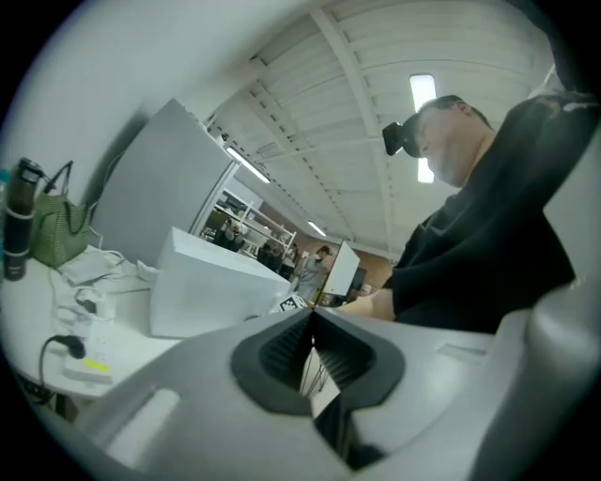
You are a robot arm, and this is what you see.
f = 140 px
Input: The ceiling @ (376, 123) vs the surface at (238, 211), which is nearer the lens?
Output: the ceiling @ (376, 123)
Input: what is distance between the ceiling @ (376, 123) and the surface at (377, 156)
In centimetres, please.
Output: 43.9 centimetres
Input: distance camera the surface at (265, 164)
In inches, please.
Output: 126.9 inches
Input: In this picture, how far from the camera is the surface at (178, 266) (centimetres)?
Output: 26.9 centimetres
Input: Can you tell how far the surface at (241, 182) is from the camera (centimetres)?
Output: 390.3 centimetres
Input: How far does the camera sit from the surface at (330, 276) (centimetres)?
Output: 206.4 centimetres
